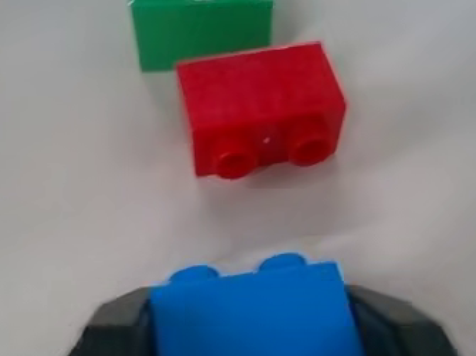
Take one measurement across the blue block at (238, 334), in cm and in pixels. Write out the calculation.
Actual size ≈ 3.0 cm
Edges: (154, 349), (352, 316)
Apparent size = √((352 - 154)² + (349 - 316)²) = 201 px
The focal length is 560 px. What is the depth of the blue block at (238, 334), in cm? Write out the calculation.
Depth = focal length × actual size / apparent size = 560 × 3.0 / 201 = 8.4 cm
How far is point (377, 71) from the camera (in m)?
0.14
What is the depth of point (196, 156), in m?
0.11
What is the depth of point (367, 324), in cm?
8.2
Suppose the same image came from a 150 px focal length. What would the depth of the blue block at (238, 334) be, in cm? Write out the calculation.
Depth = focal length × actual size / apparent size = 150 × 3.0 / 201 = 2.2 cm
